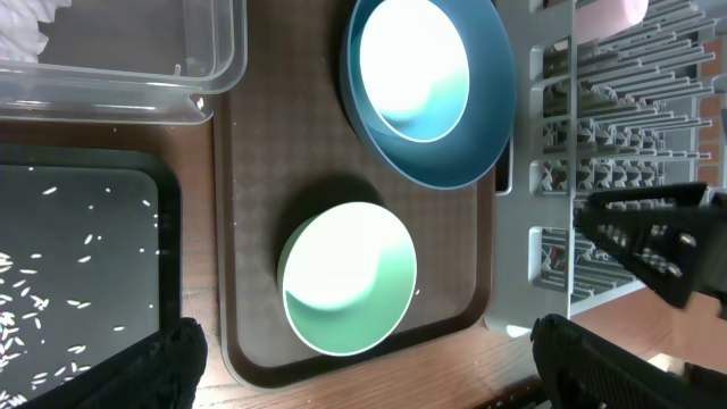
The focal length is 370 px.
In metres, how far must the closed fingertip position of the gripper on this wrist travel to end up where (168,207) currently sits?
0.21

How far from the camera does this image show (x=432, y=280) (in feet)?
1.29

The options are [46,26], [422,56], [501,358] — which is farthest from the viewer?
[501,358]

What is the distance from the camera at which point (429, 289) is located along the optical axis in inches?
15.42

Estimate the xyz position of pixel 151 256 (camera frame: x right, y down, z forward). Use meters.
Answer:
(-0.147, 0.035, 0.252)

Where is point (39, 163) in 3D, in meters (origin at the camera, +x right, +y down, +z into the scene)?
(-0.195, -0.025, 0.218)

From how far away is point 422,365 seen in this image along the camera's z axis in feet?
1.29

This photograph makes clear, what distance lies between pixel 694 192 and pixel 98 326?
0.43m

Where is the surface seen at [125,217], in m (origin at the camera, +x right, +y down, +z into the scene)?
(-0.160, 0.008, 0.243)

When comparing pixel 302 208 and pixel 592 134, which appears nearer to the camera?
pixel 302 208

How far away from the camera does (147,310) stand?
25.1 centimetres

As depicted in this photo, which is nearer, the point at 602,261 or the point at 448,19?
the point at 448,19

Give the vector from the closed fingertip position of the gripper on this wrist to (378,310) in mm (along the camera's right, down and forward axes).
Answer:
(12, 58, 225)

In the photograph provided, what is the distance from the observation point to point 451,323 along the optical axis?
409 millimetres

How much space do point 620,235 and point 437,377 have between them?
254 millimetres

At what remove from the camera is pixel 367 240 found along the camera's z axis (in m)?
0.34

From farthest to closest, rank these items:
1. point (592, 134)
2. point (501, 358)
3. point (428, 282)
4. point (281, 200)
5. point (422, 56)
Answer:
point (592, 134) > point (501, 358) > point (428, 282) > point (422, 56) > point (281, 200)

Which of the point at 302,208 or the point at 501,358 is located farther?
the point at 501,358

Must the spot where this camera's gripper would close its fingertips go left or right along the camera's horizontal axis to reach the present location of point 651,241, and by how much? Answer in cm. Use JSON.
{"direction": "right", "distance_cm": 18.3}

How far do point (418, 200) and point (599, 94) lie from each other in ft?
1.19

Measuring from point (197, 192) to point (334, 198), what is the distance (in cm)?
11.2

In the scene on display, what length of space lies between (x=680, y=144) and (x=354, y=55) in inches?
26.89

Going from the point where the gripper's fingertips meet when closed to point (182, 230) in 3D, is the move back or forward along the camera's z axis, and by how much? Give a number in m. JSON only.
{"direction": "forward", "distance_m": 0.165}

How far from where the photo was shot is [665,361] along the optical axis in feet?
2.51

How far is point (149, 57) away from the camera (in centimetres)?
24.5

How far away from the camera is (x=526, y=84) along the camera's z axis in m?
0.39

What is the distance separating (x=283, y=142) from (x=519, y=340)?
40.1 cm
